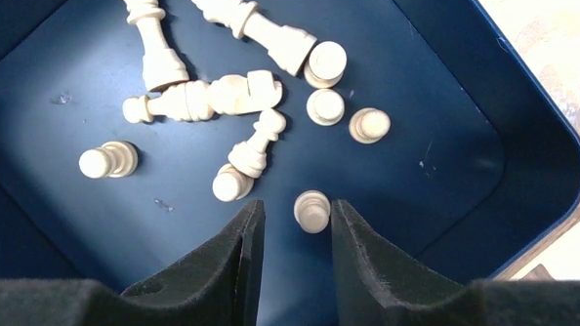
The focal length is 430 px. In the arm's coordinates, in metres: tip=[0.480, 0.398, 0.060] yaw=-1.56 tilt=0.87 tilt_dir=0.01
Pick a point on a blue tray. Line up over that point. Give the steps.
Blue tray: pixel (10, 45)
Going straight down, the gripper lands at: (298, 196)
Error right in the picture: about -0.121 m
Error up in the picture: about 0.064 m
Picture right, in the arm's axes = (cos(yaw), sin(yaw)) = (cos(-1.56), sin(-1.56)) = (0.011, -1.000)
Picture up, in the arm's axes = (-sin(yaw), cos(yaw)) = (1.000, 0.011)
Move = error right * picture right + error up * picture up = -0.121 * (0.011, -1.000) + 0.064 * (1.000, 0.011) = (0.063, 0.122) m
Target = tip + move = (0.480, 0.398) + (0.063, 0.122) = (0.543, 0.520) m
Distance to move = sqrt(0.063^2 + 0.122^2) = 0.137 m
Lined up already (within 0.02 m)? 0.137 >= 0.02, so no
